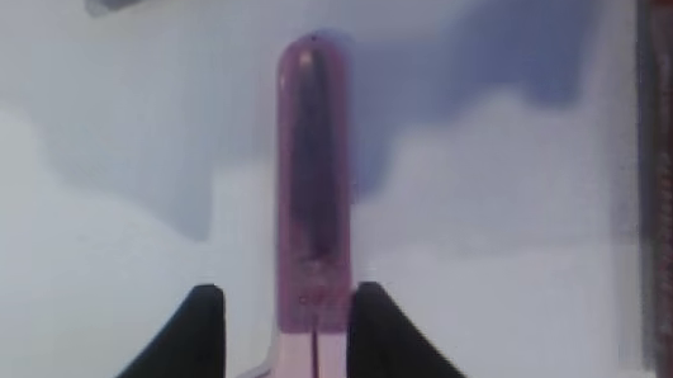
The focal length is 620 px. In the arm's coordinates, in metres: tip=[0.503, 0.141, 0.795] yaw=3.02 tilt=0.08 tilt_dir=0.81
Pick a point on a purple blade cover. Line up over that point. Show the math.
Purple blade cover: pixel (313, 235)
Going straight down, the gripper lands at: (291, 249)
Offset right in the image ≈ 0.006 m
Offset up in the image ≈ 0.004 m
Image right, in the arm's axes = (cos(yaw), sin(yaw)) = (cos(3.02), sin(3.02)) = (-0.993, 0.121)
Image up, in the arm's axes = (-sin(yaw), cos(yaw)) = (-0.121, -0.993)
Move = offset right × image right + offset up × image up = 0.006 × (-0.993, 0.121) + 0.004 × (-0.121, -0.993) = (-0.006, -0.003) m
Target = tip + move = (0.503, 0.141) + (-0.006, -0.003) = (0.497, 0.138) m
Distance to move = √((-0.006)² + (-0.003)²) = 0.007 m
Lined up already (within 0.02 m)? 0.007 < 0.02, so yes
